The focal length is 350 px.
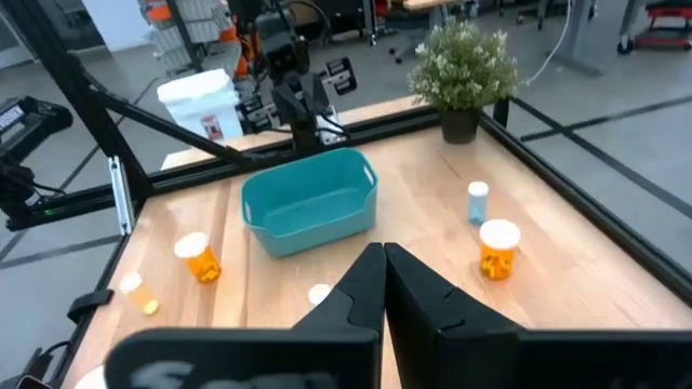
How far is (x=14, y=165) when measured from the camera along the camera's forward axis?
0.690 m

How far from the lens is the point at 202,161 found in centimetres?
77.6

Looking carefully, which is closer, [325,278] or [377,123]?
[325,278]

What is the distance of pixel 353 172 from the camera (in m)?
0.603

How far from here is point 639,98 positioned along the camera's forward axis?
2.232 meters

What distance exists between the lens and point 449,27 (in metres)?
0.590

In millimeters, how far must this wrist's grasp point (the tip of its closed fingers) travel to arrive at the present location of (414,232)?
427

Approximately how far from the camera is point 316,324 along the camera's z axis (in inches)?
2.31

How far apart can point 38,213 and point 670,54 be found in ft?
12.482

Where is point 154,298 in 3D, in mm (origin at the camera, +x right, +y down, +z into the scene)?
(-277, 147, 499)

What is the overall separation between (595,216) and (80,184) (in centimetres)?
318.5

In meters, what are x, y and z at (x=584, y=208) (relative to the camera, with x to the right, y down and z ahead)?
(0.335, 0.017, 0.494)

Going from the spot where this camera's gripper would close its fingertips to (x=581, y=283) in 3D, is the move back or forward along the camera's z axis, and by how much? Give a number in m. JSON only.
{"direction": "forward", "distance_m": 0.304}

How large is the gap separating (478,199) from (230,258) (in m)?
0.382

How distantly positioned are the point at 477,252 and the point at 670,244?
1.399 meters

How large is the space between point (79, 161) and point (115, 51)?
2.778 metres

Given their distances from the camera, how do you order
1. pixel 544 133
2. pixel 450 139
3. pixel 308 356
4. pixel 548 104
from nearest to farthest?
pixel 308 356, pixel 450 139, pixel 544 133, pixel 548 104

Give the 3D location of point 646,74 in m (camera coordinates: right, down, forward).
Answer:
(2.117, -0.868, 2.469)

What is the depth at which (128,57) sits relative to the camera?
495.8cm

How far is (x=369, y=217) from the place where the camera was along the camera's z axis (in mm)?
525

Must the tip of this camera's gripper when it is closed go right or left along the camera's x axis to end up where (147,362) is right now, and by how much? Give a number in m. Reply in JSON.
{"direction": "left", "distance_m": 0.031}

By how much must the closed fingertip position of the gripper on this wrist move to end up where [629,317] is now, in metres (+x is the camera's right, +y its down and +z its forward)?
(0.292, 0.111, 0.263)

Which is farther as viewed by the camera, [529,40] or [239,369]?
[529,40]

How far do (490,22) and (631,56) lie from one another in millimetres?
1713

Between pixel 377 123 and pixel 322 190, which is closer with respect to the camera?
pixel 322 190

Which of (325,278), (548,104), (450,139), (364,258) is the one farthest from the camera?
(548,104)

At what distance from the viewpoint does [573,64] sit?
278.5 centimetres
